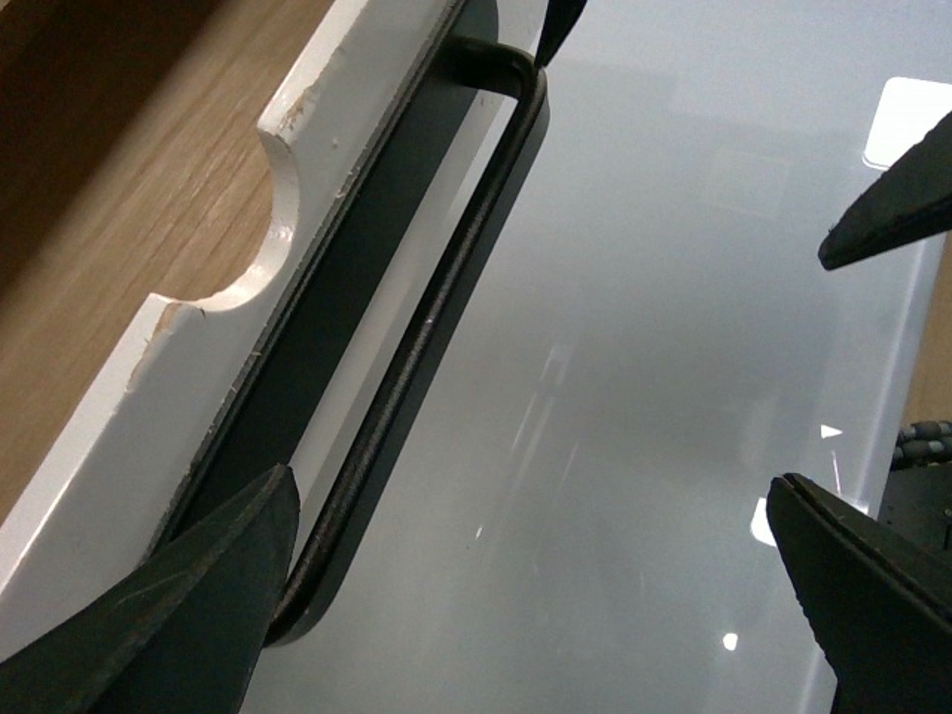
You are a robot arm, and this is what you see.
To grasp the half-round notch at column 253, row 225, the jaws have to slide left.
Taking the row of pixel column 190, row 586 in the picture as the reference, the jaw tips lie above it.
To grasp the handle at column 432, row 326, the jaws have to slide left.
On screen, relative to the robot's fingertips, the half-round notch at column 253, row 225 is higher.
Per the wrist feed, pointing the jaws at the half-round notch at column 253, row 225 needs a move up.
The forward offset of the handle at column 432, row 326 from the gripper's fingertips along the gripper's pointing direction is 0.041 meters.
